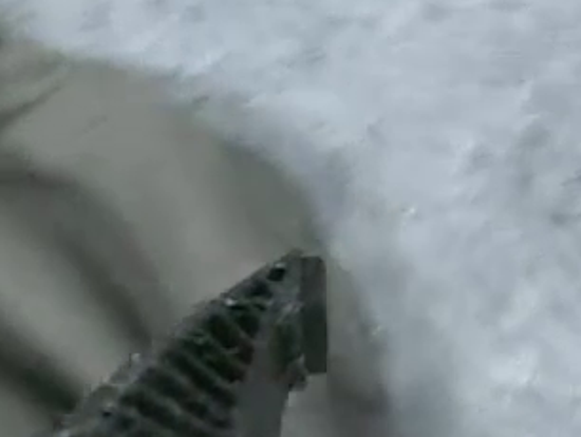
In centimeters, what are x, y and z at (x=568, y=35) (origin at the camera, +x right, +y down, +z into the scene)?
(5.9, -3.9, 17.7)

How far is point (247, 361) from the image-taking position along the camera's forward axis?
10.9cm

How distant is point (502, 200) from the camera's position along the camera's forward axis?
0.606ft

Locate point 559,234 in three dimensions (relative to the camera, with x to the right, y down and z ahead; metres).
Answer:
(0.059, 0.004, 0.186)

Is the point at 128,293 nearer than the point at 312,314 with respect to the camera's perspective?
No

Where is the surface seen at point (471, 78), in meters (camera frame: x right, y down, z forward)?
(0.038, -0.030, 0.179)

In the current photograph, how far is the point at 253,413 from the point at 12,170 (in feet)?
0.270

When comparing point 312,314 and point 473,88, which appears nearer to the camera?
point 312,314

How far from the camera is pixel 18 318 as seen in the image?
16.2 cm

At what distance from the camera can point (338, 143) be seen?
0.182 m

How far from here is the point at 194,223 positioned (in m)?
0.177

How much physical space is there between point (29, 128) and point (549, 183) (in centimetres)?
10.9

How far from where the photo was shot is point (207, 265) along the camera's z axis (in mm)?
174

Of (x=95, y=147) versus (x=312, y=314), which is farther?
(x=95, y=147)

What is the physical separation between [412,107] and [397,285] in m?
0.039

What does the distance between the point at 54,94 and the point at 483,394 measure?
0.113 m

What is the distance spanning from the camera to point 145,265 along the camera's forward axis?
0.170 metres

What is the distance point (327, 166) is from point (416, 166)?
1.9 cm

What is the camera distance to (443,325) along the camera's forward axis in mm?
191

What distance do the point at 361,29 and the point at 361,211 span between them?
0.128 feet

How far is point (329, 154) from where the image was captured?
18.3cm
